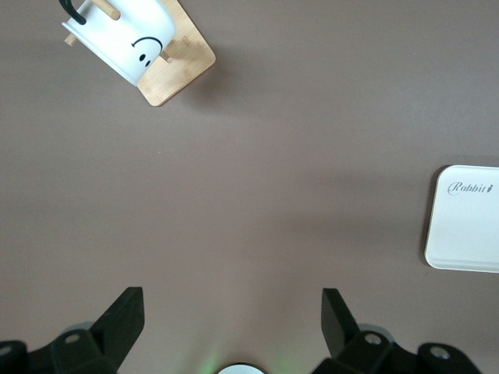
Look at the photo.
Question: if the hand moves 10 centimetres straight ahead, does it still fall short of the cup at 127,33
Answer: Yep

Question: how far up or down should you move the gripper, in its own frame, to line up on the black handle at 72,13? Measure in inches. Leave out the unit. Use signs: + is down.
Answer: -8.8

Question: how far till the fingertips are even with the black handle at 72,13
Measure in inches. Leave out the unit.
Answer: 5.9

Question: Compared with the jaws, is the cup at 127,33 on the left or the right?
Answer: left

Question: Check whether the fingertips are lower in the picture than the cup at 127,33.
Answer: Yep

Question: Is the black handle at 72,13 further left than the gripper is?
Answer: Yep

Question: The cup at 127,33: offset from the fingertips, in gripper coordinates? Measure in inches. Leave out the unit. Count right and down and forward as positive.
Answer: (-4.8, -8.4, 6.7)

